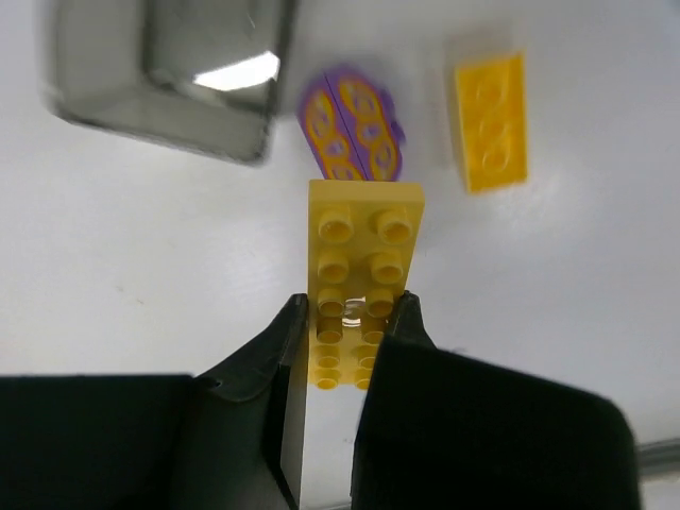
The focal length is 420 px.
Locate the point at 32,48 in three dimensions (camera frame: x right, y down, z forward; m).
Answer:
(-0.148, -0.101, 0.199)

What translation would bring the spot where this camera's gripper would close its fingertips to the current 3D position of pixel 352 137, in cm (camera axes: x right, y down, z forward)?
(1.2, -7.3, 4.3)

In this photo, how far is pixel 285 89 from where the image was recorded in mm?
210

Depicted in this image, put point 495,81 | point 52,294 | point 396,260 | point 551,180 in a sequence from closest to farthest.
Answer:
1. point 396,260
2. point 495,81
3. point 551,180
4. point 52,294

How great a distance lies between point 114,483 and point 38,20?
0.242 meters

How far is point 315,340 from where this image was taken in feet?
0.328

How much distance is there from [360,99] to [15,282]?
0.802 feet

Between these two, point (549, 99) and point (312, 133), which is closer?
point (312, 133)

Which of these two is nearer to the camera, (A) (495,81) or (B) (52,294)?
(A) (495,81)

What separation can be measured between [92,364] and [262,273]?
14.9 centimetres

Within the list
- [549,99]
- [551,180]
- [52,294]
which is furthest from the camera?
[52,294]

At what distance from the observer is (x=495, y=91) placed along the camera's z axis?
0.193 metres

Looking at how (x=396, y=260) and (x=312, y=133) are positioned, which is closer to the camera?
(x=396, y=260)

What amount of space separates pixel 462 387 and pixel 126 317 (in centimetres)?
28.8

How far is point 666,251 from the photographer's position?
262 mm

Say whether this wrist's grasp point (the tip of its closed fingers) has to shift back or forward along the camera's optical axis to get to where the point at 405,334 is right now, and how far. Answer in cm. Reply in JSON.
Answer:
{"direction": "back", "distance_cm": 4.5}

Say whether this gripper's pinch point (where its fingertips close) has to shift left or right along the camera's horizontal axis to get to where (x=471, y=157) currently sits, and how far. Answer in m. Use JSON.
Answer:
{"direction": "right", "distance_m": 0.072}

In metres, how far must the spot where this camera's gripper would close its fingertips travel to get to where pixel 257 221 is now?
0.112

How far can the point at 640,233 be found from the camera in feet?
0.836

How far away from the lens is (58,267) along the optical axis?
10.13 inches

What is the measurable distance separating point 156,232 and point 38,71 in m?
0.097

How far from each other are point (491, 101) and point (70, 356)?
0.314 m

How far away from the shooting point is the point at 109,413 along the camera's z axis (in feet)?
0.108

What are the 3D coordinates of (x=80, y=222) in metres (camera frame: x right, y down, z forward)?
(-0.153, -0.021, 0.243)

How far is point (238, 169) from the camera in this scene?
9.05 inches

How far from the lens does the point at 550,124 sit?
0.222 m

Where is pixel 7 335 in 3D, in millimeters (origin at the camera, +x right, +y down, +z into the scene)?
(-227, 52, 282)
